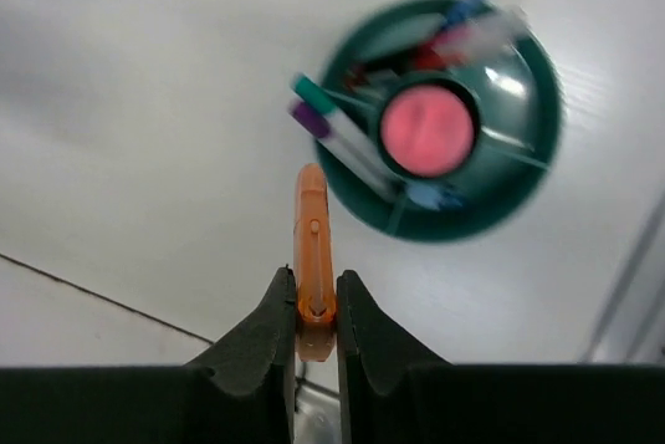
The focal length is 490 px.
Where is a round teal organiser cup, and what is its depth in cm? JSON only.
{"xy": [510, 93], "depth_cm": 34.6}
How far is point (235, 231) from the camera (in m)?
0.452
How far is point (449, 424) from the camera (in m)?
0.035
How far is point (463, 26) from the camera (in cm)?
27.3
